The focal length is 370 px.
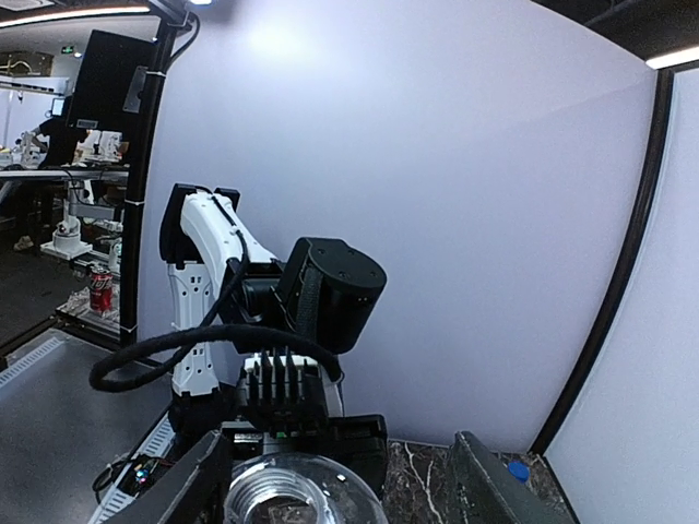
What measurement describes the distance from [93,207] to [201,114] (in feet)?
1.325

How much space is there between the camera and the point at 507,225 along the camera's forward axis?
0.653 metres

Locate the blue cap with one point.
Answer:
[518,471]

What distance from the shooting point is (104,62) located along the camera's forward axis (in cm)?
59.6

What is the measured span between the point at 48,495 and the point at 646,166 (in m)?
1.232

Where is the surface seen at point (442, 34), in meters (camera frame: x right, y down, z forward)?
(0.184, -0.408, 0.566)

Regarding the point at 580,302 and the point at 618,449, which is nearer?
the point at 618,449

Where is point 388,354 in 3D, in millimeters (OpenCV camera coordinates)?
(97, 181, 726)

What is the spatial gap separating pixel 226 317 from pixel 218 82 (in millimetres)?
487

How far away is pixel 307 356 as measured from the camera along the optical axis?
15.4cm

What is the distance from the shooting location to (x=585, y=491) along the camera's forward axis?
0.559 meters

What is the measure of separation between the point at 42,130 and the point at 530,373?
3995 mm

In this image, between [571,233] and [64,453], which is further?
[571,233]

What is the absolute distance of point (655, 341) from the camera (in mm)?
518

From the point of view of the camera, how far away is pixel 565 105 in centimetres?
58.7

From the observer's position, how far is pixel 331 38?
1.890 ft

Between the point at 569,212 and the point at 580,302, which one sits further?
the point at 580,302

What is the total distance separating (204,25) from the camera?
0.571m
